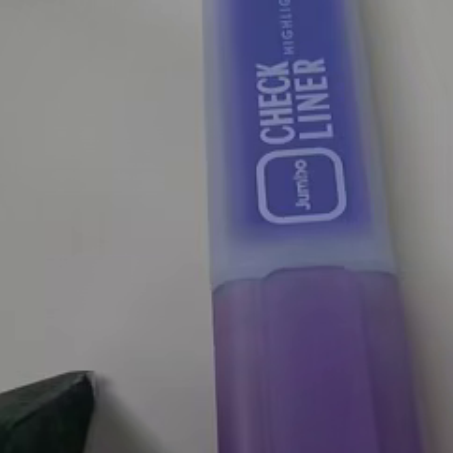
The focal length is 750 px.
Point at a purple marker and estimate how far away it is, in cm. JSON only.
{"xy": [319, 433], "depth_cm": 8.4}
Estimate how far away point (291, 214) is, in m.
0.096
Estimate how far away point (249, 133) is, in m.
0.101
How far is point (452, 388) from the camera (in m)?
0.101
